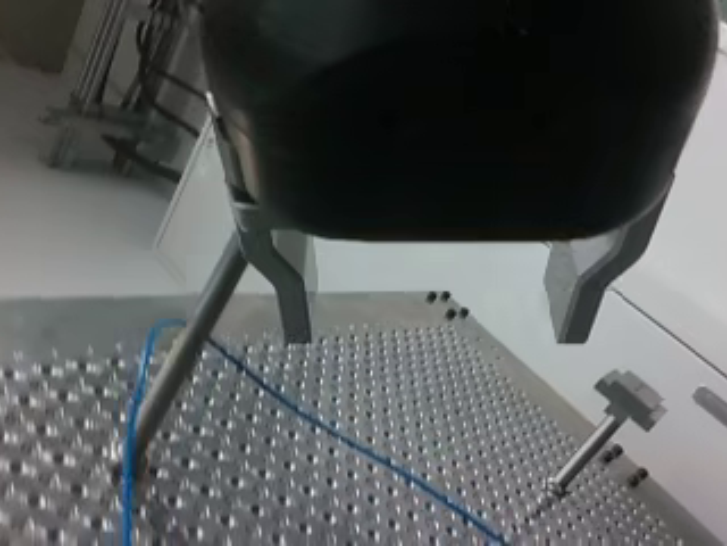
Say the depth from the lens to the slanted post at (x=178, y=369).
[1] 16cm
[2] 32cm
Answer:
[2] 32cm
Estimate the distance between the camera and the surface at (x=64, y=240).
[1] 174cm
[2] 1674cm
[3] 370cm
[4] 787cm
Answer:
[1] 174cm
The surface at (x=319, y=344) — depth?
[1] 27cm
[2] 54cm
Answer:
[2] 54cm
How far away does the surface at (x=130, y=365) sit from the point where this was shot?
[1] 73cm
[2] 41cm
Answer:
[2] 41cm
